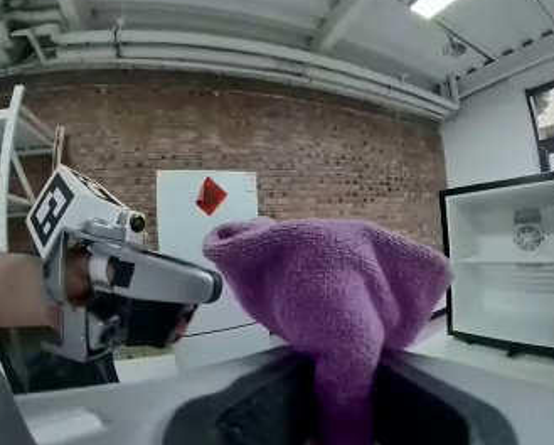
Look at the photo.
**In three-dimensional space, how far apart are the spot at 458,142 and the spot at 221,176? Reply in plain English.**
The distance is about 2.69 m.

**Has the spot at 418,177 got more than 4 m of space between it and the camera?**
No

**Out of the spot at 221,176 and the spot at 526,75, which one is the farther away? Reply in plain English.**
My answer is the spot at 526,75.

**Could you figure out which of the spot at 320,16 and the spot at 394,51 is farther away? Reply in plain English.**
It's the spot at 394,51.

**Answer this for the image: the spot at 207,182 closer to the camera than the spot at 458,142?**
Yes

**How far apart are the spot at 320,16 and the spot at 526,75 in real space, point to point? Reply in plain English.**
About 2.14 m, straight-line.

